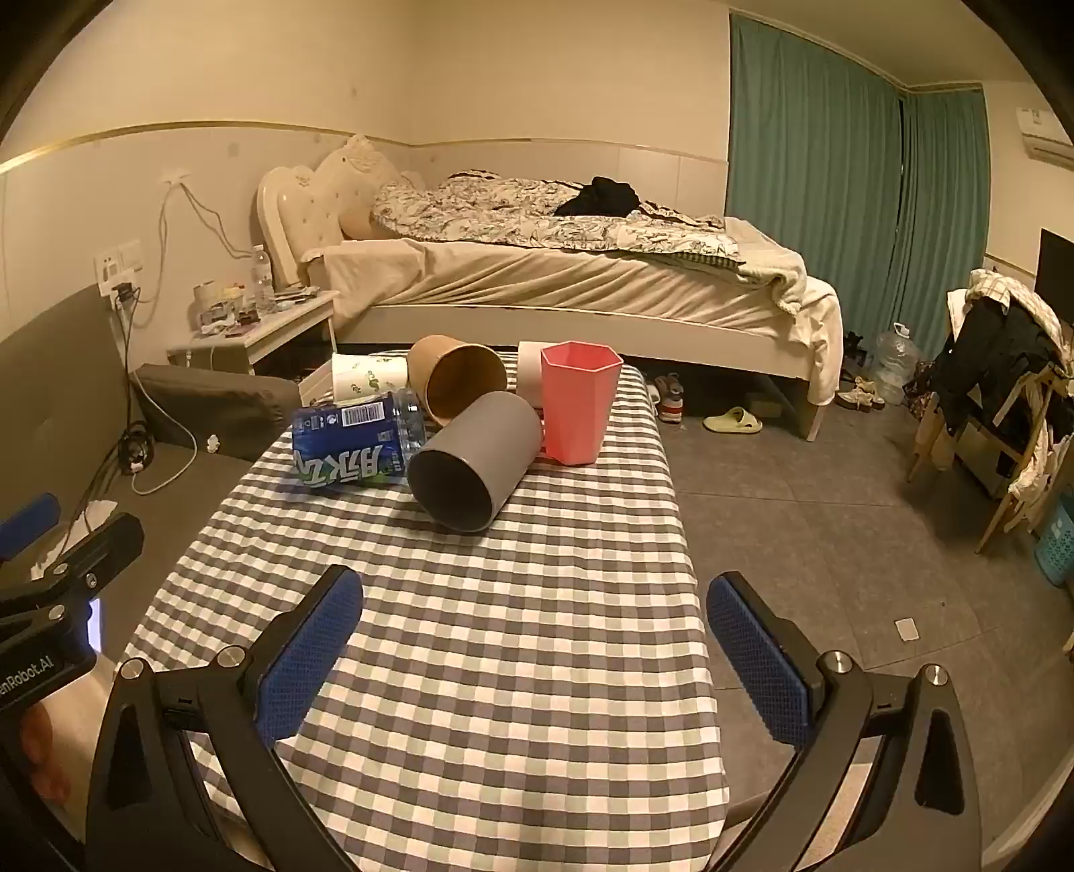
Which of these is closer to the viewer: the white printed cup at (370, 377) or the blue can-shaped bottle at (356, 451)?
the blue can-shaped bottle

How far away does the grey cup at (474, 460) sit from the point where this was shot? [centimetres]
26.0 centimetres

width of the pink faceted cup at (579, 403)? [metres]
0.058 metres

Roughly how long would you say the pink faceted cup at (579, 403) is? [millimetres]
109 millimetres

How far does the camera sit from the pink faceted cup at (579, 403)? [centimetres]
32.6 centimetres

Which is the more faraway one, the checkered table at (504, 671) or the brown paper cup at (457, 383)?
the brown paper cup

